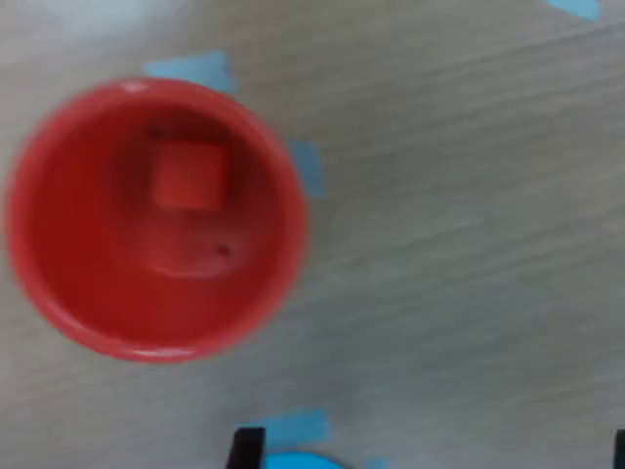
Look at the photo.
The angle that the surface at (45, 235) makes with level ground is 82 degrees.
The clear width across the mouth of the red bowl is 8.4cm.
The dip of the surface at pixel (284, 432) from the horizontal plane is 0 degrees.
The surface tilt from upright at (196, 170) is 84 degrees.
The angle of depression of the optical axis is 74 degrees.
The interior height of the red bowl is 6.8cm.
